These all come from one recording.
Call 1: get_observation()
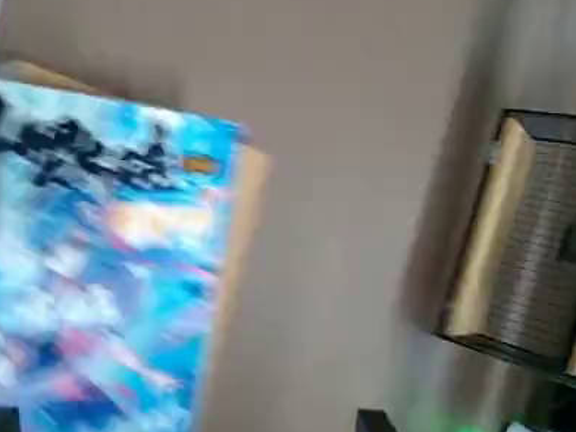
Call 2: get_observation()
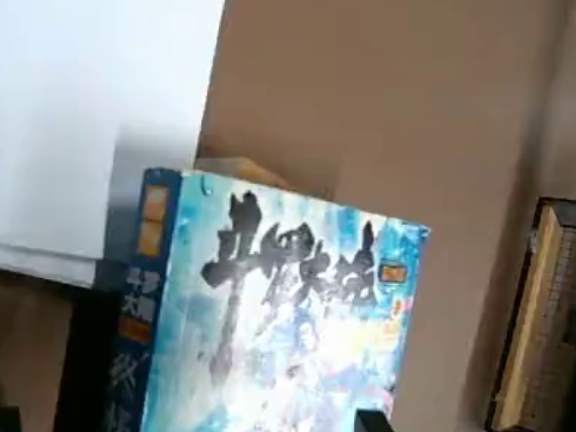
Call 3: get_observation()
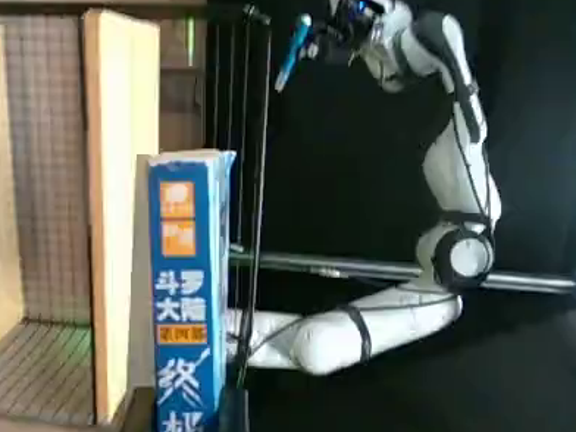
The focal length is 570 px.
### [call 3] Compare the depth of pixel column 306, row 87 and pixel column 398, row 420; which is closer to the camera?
pixel column 398, row 420

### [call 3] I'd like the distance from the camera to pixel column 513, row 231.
~1725 mm

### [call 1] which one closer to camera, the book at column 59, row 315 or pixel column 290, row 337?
the book at column 59, row 315

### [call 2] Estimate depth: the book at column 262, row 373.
~177 mm

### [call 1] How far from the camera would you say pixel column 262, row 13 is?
~337 mm

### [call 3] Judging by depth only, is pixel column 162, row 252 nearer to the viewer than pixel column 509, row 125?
yes

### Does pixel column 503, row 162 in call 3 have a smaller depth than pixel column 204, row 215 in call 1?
no

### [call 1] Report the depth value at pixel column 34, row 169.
~201 mm

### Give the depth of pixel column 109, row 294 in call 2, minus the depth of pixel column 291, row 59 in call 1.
-202 mm

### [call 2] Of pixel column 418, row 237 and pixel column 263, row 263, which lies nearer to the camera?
pixel column 263, row 263

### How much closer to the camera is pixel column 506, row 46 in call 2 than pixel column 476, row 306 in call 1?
307 mm

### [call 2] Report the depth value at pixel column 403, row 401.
~421 mm

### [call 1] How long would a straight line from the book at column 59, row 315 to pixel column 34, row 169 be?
~62 mm

